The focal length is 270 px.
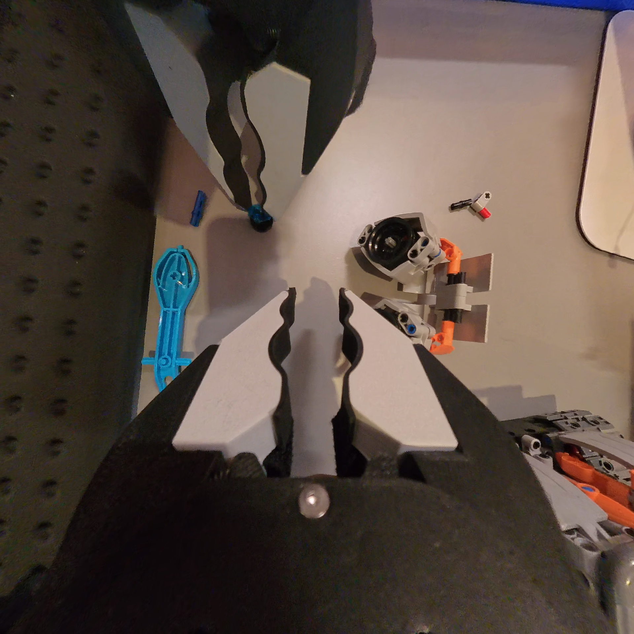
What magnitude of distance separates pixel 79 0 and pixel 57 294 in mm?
174

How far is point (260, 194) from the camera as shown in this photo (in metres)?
0.188

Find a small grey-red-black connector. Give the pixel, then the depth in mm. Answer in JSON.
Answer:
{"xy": [475, 204], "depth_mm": 211}

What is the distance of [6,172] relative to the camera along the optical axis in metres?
0.148

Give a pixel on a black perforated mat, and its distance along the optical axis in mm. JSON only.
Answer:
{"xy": [68, 240], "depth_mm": 152}

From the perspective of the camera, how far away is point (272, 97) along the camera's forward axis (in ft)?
0.315

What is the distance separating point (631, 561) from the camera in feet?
0.306

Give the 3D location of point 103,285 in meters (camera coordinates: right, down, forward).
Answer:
(-0.124, -0.019, 0.155)

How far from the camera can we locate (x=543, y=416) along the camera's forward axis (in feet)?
0.648

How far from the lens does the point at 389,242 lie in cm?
16.7

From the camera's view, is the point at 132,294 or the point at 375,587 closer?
the point at 375,587

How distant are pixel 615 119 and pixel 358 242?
0.896 feet

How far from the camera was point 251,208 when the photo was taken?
0.588 feet

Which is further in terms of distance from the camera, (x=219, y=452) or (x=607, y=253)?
(x=607, y=253)

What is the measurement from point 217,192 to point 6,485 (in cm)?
20.7

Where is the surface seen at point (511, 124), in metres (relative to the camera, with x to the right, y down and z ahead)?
(0.165, -0.163, 0.225)

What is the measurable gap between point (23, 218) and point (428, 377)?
0.222 metres

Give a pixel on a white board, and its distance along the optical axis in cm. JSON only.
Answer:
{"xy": [610, 137], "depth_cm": 23.6}

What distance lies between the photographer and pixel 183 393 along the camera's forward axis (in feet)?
0.246

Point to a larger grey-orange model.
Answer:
(583,480)

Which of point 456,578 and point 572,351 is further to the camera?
point 572,351
